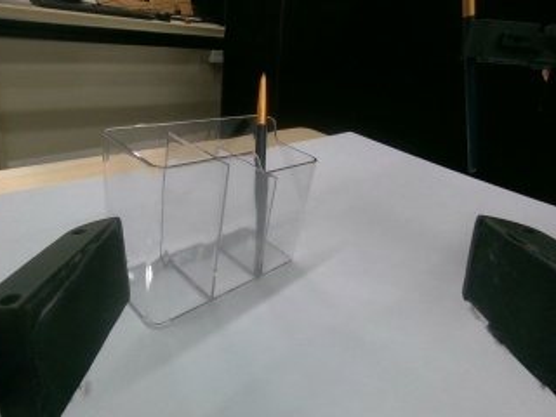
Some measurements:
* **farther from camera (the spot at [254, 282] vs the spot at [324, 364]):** spot at [254, 282]
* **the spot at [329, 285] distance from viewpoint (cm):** 27.8
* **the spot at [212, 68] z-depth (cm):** 186.7
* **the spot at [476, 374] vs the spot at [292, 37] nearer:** spot at [476, 374]
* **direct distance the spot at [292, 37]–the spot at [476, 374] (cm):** 130.4
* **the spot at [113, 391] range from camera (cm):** 17.4
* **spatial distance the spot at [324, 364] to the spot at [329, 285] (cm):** 7.2
